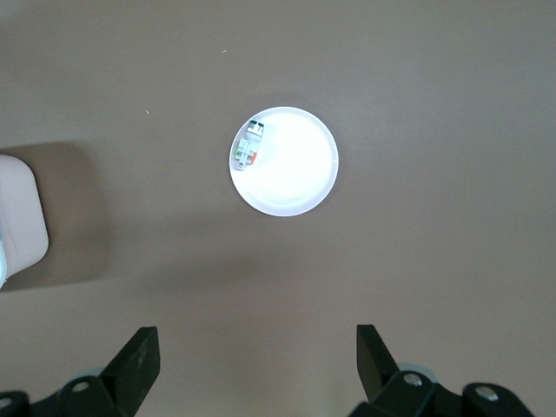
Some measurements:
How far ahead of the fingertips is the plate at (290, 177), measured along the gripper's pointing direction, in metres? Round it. 0.43 m
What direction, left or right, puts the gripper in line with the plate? right
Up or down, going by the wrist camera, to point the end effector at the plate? up
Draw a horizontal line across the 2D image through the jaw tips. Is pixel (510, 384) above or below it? below
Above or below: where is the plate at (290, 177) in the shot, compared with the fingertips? above
